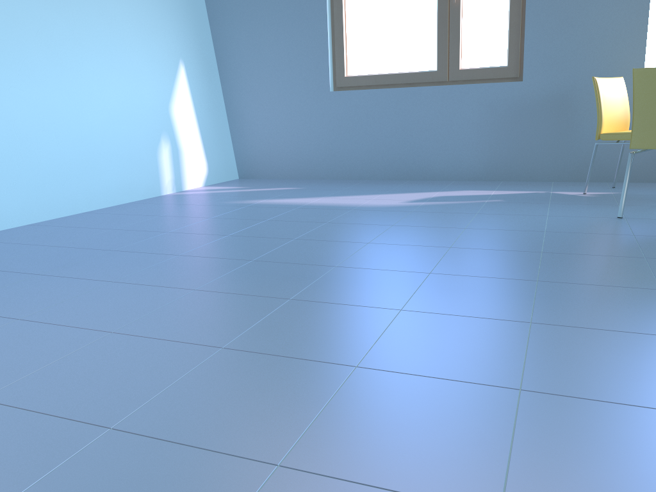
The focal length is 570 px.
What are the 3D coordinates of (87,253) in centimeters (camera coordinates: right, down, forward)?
(-105, 3, 248)

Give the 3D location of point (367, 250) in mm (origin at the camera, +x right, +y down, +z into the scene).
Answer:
(162, 17, 2342)

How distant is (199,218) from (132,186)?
3.23ft

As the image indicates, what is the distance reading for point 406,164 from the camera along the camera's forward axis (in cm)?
449

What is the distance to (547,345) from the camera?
136 cm

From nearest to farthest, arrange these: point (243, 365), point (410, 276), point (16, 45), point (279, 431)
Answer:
point (279, 431) < point (243, 365) < point (410, 276) < point (16, 45)

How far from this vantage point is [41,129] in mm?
3266

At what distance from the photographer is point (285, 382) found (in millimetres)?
1227

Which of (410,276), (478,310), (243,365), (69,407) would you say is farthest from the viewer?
(410,276)

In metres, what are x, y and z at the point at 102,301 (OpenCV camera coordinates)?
(-0.72, 0.18, 1.82)

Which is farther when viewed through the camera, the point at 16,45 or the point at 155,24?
the point at 155,24

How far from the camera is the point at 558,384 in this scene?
1168mm

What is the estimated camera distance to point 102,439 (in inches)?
40.8

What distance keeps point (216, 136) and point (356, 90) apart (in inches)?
49.0

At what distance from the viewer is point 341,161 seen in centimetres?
468

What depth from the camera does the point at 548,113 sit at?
4.02 m

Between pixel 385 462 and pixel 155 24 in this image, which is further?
pixel 155 24

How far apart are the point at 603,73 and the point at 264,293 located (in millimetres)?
3161

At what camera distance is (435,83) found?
14.2 ft

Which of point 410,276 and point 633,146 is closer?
point 410,276

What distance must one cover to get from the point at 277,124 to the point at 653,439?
4.21 metres

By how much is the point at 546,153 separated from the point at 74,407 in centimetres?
373

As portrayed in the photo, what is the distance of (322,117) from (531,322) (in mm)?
3446
